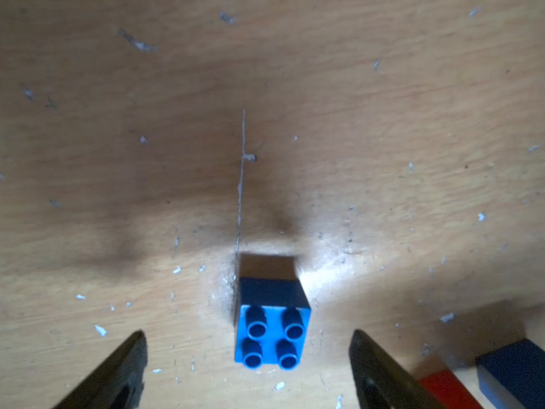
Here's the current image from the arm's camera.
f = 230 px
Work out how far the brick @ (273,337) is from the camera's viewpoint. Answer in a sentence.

The camera sees the brick @ (273,337) at a depth of 4 in.

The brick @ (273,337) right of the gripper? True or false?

True.

